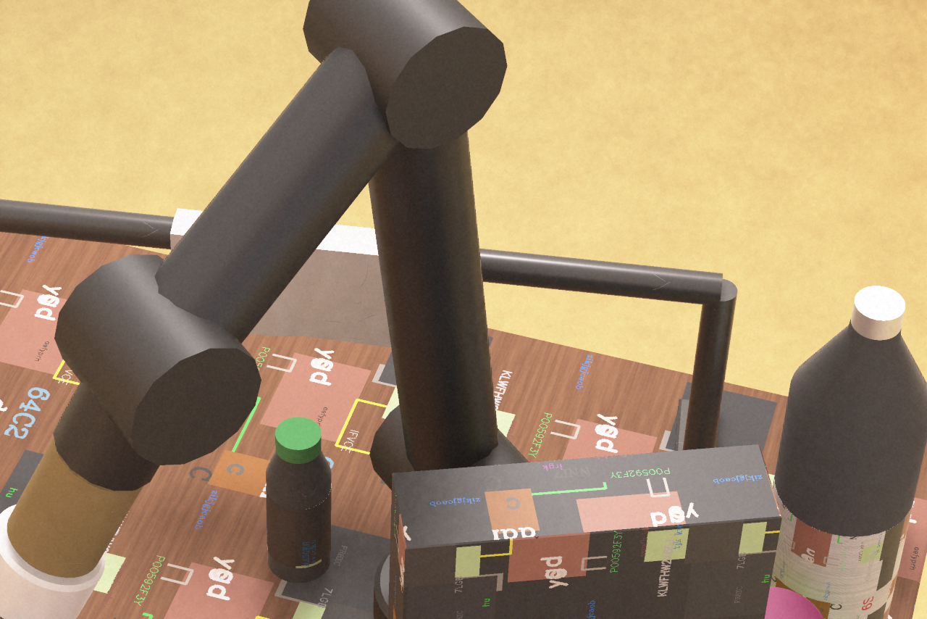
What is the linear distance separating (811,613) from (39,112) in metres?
1.900

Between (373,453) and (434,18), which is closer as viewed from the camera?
(434,18)

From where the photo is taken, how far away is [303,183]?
1.399 meters

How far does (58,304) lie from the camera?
2012mm

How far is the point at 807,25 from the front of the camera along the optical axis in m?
3.546

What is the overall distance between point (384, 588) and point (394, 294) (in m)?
0.290

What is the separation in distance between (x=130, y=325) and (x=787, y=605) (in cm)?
50.1

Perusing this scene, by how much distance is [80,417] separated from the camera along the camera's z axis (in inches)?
55.49

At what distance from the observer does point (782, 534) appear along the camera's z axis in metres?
1.693

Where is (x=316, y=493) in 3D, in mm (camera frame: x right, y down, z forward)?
(-96, 121, 1767)

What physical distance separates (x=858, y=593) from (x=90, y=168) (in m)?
1.765

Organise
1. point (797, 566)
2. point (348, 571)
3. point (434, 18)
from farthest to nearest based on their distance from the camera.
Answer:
1. point (348, 571)
2. point (797, 566)
3. point (434, 18)

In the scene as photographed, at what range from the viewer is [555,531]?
145.9cm

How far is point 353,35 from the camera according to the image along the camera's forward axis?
4.649 feet

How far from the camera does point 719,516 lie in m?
1.471

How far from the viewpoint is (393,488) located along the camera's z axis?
1485 millimetres

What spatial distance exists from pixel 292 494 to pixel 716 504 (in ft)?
1.245

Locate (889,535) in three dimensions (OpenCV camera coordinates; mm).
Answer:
(265, 140, 1673)

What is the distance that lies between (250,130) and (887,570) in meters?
1.771

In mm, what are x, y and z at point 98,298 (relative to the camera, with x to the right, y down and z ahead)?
(-189, -6, 1392)

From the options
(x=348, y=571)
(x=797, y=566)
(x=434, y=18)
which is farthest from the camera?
(x=348, y=571)

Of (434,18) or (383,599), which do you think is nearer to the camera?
(434,18)

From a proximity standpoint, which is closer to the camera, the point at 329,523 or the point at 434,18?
the point at 434,18
